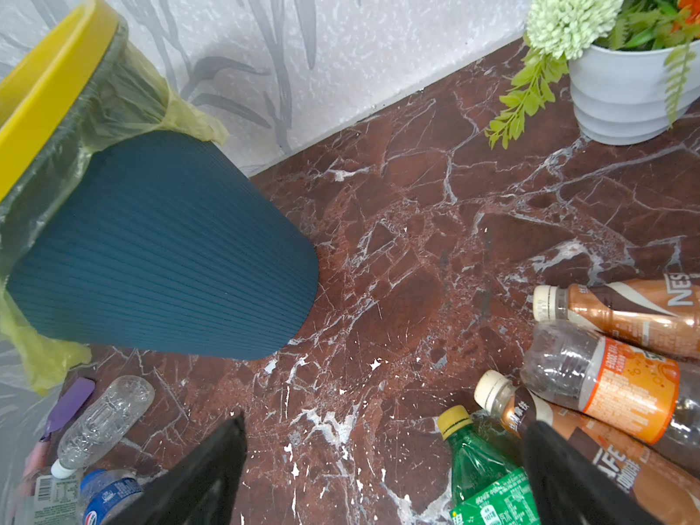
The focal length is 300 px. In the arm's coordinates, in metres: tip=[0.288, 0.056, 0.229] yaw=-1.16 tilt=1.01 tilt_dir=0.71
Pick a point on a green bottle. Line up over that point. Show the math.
Green bottle: pixel (481, 468)
Spot straight below the gripper: (483, 430)
Offset right in the image ≈ -0.001 m
Offset up in the image ≈ -0.026 m
Image right, in the arm's axes = (cos(yaw), sin(yaw)) = (cos(-1.16), sin(-1.16)) = (0.399, -0.917)
Image up, in the arm's axes = (-sin(yaw), cos(yaw)) = (0.917, 0.399)
Move = offset right · image right + offset up · image up = -0.001 · (0.399, -0.917) + (-0.026) · (0.917, 0.399) = (-0.024, -0.009) m
Goal = tip + move = (0.288, 0.056) + (-0.024, -0.009) = (0.264, 0.047) m
Distance to move = √((-0.024)² + (-0.009)²) = 0.026 m
Lined up before the move (within 0.02 m)? 0.026 ≥ 0.02, so no
